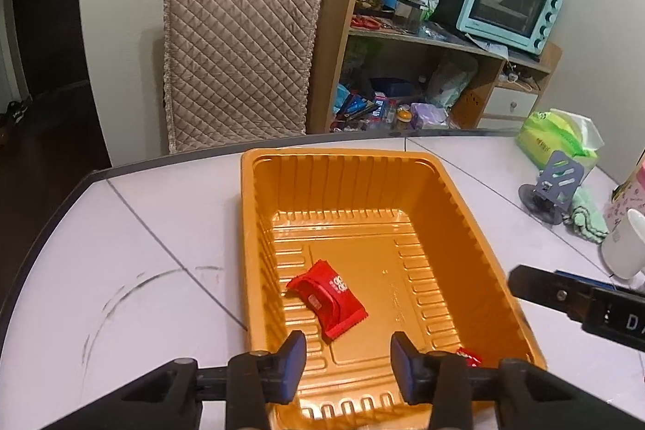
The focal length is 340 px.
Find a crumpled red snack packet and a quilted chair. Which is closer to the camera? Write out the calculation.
Crumpled red snack packet: at (328, 304), depth ≈ 27.9 cm
Quilted chair: at (238, 50), depth ≈ 78.6 cm
Comparison: 27.9 < 78.6
Closer: crumpled red snack packet
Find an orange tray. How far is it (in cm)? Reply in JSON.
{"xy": [469, 223], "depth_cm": 31.5}
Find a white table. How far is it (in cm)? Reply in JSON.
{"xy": [128, 262], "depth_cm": 29.0}
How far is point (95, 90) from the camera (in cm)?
84.8
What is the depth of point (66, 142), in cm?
142.7
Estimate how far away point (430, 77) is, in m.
1.23
